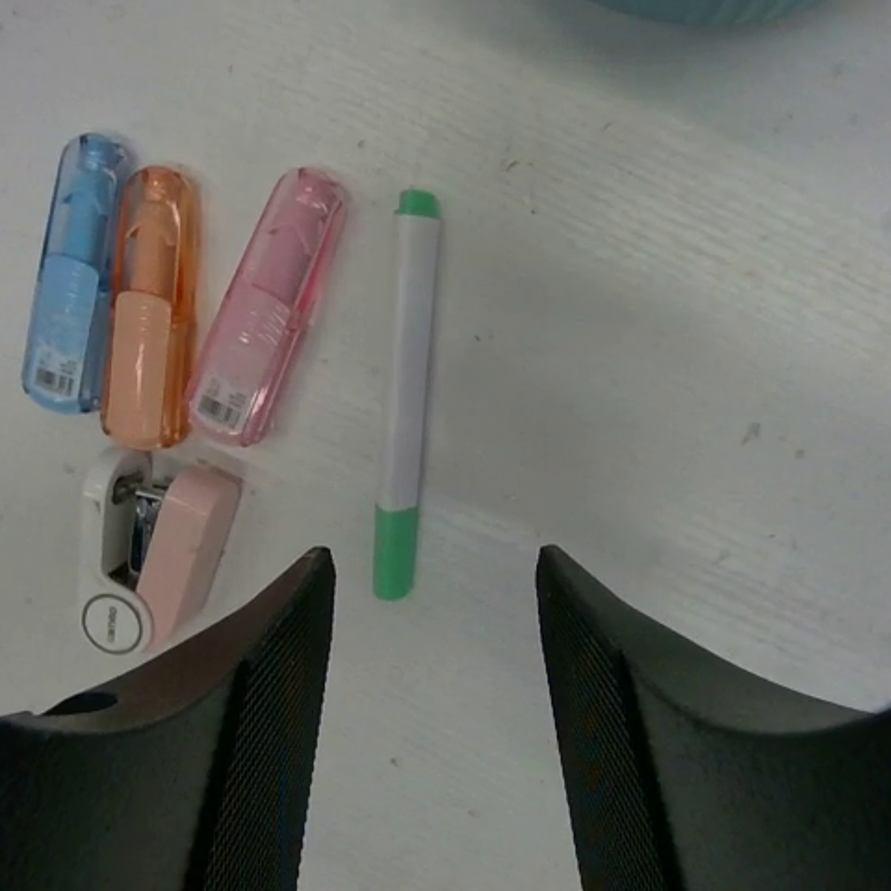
Looking at the front of a transparency of this image, is the pink marker at column 262, row 320 on the left or right of the blue marker at column 71, row 301?
(A) left
(B) right
(B) right
If the goal is to get the pink marker at column 262, row 320 nearer the photo's vertical midline, should I tap its left or right side?
(A) right
(B) left
(B) left
After flipping this image so top swaps with bottom, is the blue marker at column 71, row 301 on the left or right?
(A) right
(B) left
(B) left
